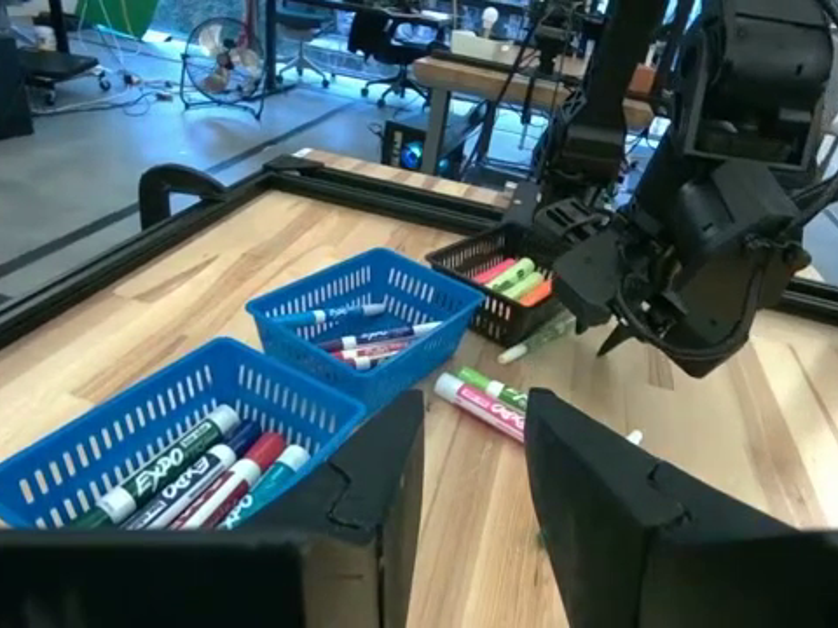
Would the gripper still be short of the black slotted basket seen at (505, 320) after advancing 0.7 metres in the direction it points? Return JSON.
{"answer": false}

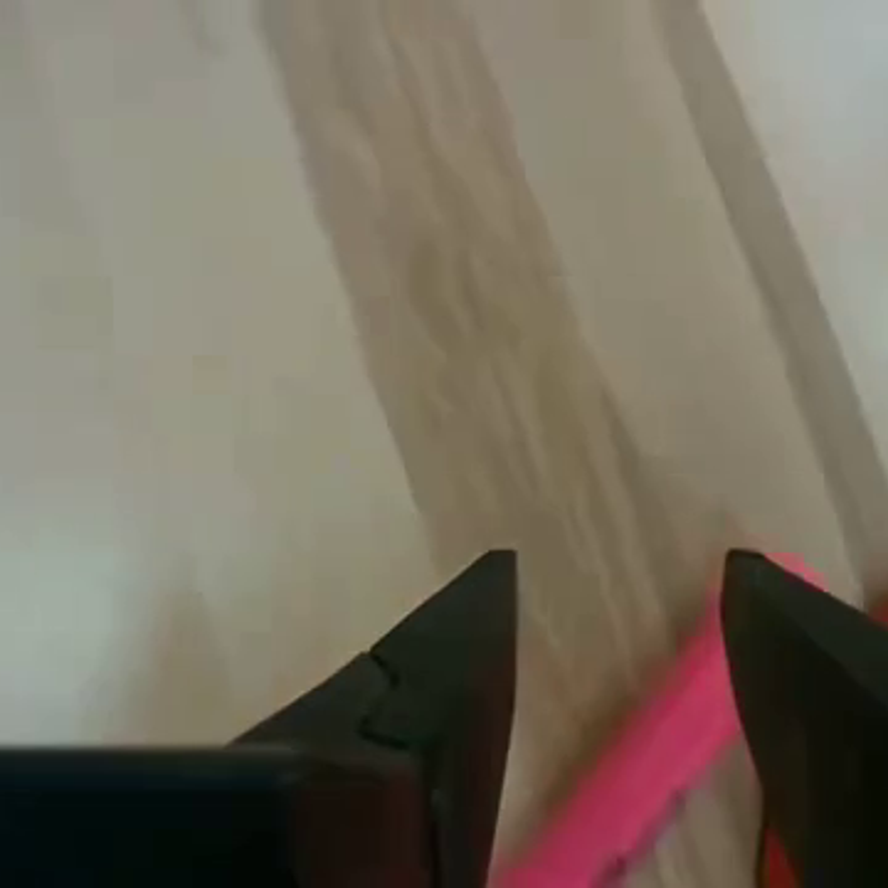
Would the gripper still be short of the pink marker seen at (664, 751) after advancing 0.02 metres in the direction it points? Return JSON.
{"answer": true}

